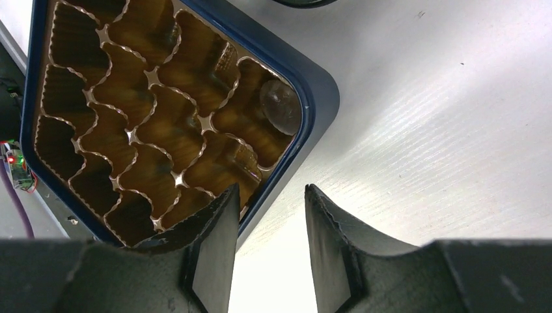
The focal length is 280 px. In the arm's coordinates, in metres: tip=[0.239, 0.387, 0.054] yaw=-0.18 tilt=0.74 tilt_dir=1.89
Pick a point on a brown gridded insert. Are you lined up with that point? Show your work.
Brown gridded insert: at (155, 132)
Where the gripper would land, going straight down: (271, 189)
Error right in the image: about -0.087 m
Error up in the image: about 0.024 m
Image right, in the arm's axes = (cos(yaw), sin(yaw)) = (cos(-0.18), sin(-0.18)) = (0.984, -0.179)
Image up, in the arm's axes = (-sin(yaw), cos(yaw)) = (0.179, 0.984)
Move = error right * image right + error up * image up = -0.087 * (0.984, -0.179) + 0.024 * (0.179, 0.984) = (-0.081, 0.039) m
Target = tip + move = (0.239, 0.387) + (-0.081, 0.039) = (0.158, 0.426) m
Length of the move = sqrt((-0.081)^2 + 0.039^2) = 0.090 m
Lined up (within 0.02 m)? 0.090 >= 0.02, so no
